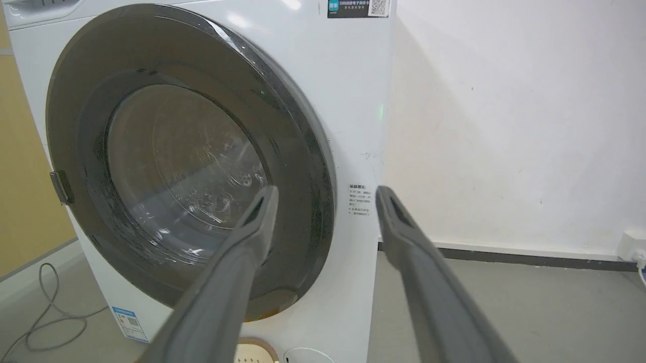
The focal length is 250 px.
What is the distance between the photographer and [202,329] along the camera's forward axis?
0.179ft

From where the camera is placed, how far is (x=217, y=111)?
37.5 centimetres

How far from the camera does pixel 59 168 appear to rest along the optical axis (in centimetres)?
39.8

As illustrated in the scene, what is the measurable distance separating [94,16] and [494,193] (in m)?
1.054

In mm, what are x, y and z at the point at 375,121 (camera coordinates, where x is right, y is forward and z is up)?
(66, 303, 72)

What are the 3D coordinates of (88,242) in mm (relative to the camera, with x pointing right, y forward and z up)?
(-488, 499, -132)

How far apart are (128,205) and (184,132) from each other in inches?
7.40

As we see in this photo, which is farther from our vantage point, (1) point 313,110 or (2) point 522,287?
(2) point 522,287

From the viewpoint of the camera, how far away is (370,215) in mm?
350

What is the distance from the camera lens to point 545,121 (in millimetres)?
712

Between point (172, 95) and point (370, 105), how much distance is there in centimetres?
29.8

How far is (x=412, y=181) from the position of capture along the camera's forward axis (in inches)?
33.20

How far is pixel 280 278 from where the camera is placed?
0.376 m

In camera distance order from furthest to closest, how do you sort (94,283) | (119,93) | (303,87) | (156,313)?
1. (94,283)
2. (156,313)
3. (119,93)
4. (303,87)

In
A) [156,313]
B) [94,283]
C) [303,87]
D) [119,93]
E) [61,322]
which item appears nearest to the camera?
[303,87]

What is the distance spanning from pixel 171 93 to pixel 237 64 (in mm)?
163

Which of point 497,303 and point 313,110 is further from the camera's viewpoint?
point 497,303

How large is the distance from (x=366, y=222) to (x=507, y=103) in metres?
0.667

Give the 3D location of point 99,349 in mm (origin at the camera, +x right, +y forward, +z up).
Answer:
(-584, 613, -447)

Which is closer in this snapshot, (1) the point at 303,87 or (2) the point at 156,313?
(1) the point at 303,87

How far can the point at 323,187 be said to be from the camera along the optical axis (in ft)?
0.996

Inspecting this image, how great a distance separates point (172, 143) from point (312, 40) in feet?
0.988

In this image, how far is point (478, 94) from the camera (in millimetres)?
718
